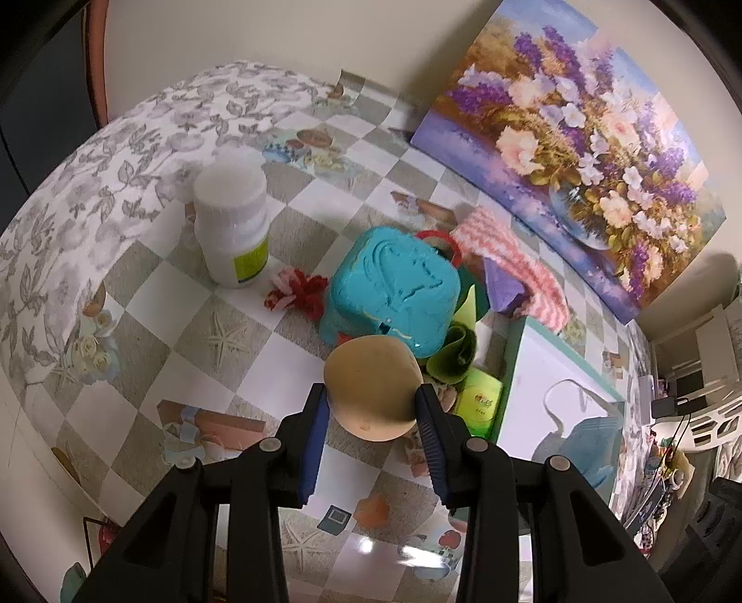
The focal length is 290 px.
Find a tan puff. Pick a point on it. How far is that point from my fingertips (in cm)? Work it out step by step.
Where the fingertips would meet: pixel (369, 392), depth: about 13.1 cm
Tan puff: pixel (371, 389), depth: about 11.5 cm
Forward = object depth - fingertip depth = 11.5 - 13.1 = -1.6 cm
Right of the fingertips: about 0.1 cm
Down from the fingertips: about -0.5 cm
Total distance = sqrt(forward^2 + right^2 + down^2) = sqrt((-1.6)^2 + 0.1^2 + (-0.5)^2) = 1.7 cm
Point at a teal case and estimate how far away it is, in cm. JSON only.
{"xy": [394, 291], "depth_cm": 17.4}
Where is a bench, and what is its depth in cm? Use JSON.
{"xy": [185, 352], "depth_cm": 19.6}
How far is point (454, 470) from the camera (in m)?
0.070
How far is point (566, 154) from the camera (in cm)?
30.9
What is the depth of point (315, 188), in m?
0.299
